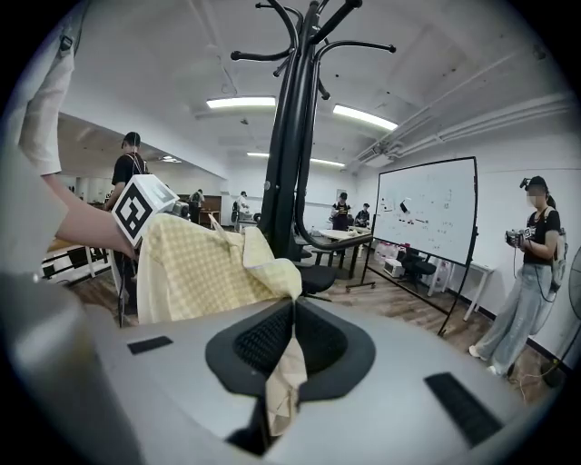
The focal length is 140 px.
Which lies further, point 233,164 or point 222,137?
point 233,164

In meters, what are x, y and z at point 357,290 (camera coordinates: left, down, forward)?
(-0.966, 0.878, 1.933)

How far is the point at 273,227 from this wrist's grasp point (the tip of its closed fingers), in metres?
0.10

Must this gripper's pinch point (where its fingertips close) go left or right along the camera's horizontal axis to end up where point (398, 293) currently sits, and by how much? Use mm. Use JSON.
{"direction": "right", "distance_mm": 1643}

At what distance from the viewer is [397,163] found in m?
3.30

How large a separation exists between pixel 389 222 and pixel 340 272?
1.38 metres

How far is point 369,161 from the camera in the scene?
3.82m

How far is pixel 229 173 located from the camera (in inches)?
207.45

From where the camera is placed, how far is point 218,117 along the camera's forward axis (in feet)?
9.59

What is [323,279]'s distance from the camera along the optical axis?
1.26 meters

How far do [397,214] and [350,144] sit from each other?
3.78 meters

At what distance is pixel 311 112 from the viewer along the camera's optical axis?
15.6 cm

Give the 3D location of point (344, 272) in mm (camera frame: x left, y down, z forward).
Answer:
(-972, 774, 2537)

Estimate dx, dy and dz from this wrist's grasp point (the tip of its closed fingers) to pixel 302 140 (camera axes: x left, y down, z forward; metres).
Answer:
(-0.019, -0.174, 0.056)

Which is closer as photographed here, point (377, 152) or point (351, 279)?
point (351, 279)

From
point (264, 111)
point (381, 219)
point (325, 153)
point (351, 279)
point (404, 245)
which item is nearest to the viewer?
point (404, 245)

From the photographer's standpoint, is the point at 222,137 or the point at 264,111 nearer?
the point at 264,111

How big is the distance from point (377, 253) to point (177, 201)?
13.483ft

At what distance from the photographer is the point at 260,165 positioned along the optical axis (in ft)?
17.15

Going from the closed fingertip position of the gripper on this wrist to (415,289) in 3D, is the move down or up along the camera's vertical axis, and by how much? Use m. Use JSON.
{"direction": "down", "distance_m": 0.938}

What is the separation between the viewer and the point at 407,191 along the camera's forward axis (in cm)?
126.4

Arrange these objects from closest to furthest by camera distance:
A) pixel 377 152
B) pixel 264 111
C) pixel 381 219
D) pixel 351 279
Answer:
pixel 381 219 < pixel 351 279 < pixel 264 111 < pixel 377 152

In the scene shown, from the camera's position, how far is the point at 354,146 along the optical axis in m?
4.02

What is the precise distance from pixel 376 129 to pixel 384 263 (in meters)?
3.39

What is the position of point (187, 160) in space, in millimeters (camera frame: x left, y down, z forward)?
(3023, -2058, 3133)

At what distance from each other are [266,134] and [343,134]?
7.928ft

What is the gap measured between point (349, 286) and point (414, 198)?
1.42 metres
